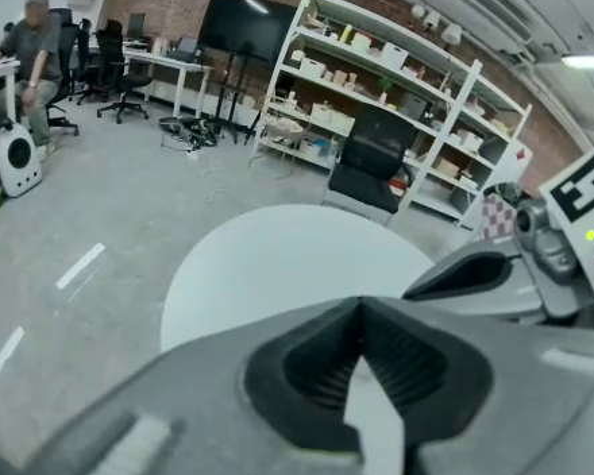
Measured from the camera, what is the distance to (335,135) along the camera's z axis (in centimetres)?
189.2

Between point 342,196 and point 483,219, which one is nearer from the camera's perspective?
point 483,219

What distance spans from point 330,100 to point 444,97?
1.274 meters

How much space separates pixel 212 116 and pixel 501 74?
3.929m

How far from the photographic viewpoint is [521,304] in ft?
0.247

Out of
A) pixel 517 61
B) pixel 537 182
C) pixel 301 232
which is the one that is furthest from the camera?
pixel 537 182

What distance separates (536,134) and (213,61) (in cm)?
480.0

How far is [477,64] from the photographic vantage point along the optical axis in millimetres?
999

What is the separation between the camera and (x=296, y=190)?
1.745m

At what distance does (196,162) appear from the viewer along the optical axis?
5.316ft

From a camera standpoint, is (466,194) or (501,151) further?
(466,194)

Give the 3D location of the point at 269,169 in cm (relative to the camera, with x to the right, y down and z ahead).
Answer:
(-28.1, -63.9, 190.8)

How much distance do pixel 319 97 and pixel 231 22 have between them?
1291 mm

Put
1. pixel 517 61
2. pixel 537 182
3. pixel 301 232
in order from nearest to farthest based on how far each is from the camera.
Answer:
pixel 301 232
pixel 517 61
pixel 537 182

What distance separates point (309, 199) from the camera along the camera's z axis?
1713mm

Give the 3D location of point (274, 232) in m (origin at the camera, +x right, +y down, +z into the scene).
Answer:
(-0.041, -0.008, 0.380)

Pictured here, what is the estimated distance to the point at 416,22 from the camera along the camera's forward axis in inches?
48.19

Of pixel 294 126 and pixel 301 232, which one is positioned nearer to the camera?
pixel 301 232

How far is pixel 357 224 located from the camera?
45.6 centimetres

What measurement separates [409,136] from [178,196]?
1.633m

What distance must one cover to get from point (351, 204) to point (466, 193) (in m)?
1.824

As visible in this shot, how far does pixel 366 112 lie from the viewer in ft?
3.902

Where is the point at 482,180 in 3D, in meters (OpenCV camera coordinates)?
(2.279, -0.640, 1.793)
